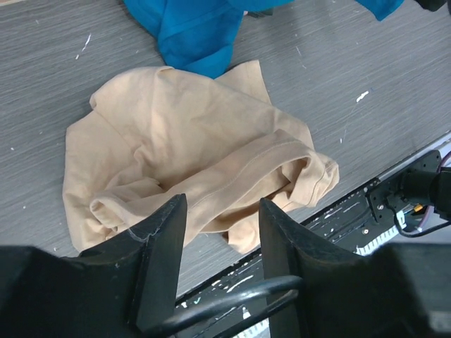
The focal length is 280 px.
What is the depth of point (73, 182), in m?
0.34
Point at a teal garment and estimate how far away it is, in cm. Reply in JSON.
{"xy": [191, 36], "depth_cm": 34.9}
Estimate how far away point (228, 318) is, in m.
0.45
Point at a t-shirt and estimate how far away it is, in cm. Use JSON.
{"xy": [191, 141], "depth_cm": 33.0}
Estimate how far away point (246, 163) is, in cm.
30.1
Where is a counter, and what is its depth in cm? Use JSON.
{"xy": [42, 84], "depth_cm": 33.6}
